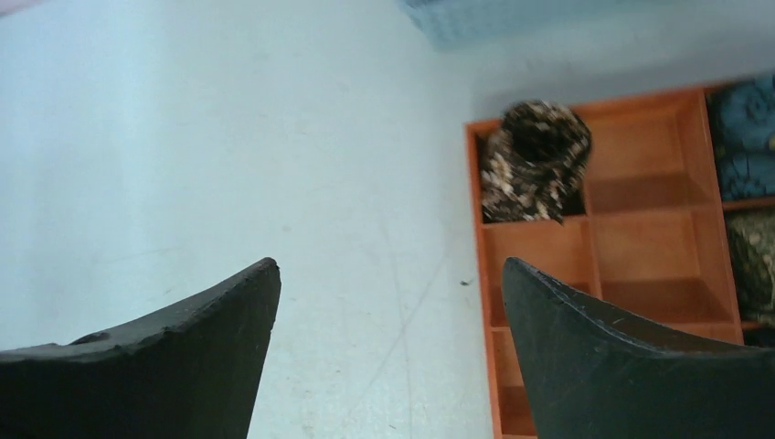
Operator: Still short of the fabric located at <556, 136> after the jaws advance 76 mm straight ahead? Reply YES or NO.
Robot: YES
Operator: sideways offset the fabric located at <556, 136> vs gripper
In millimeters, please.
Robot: Right: 133 mm
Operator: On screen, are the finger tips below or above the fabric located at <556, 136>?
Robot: Below
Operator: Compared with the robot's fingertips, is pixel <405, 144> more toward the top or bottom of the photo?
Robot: Top
